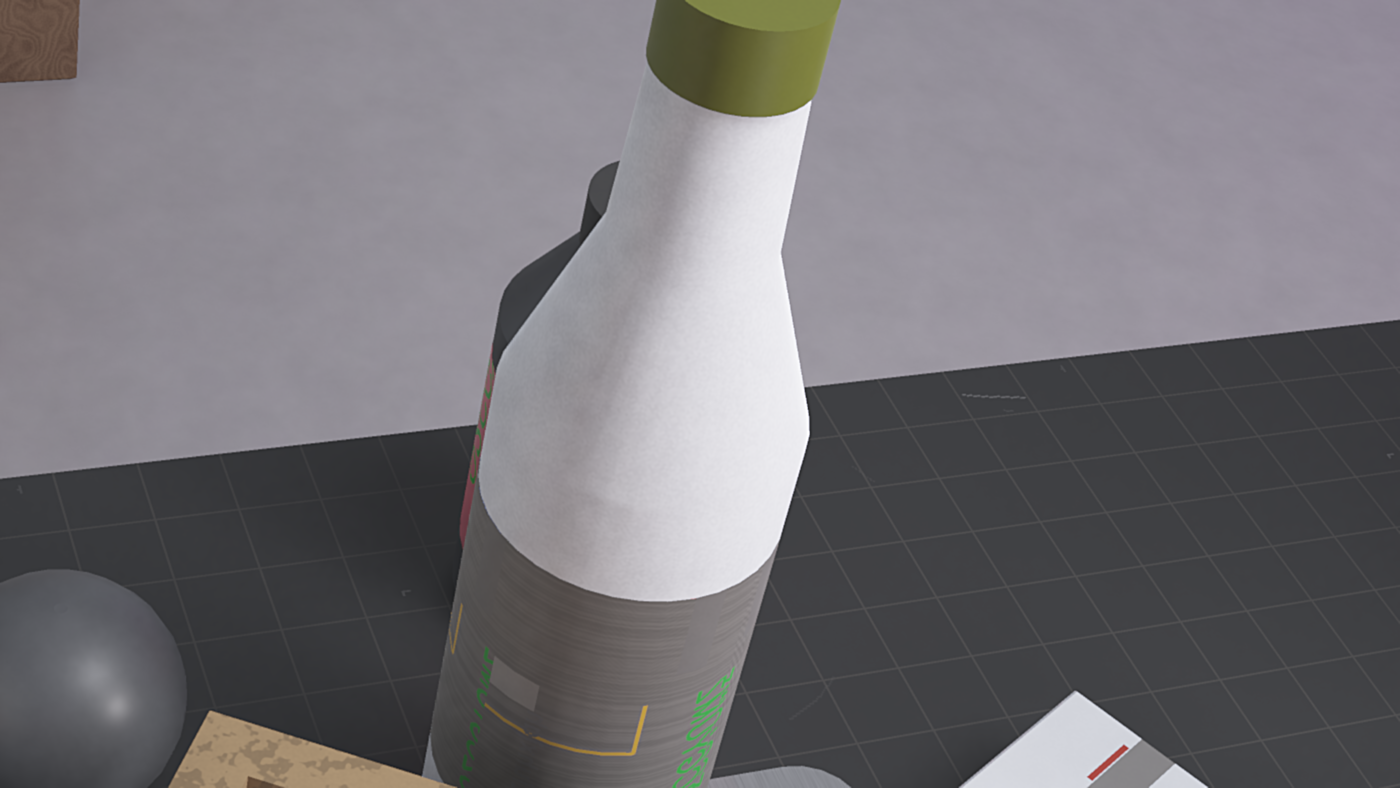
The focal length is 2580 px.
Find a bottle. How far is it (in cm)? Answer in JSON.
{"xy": [643, 435], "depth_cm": 45.8}
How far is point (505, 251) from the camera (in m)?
1.989
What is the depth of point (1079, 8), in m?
2.441
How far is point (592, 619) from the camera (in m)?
0.481
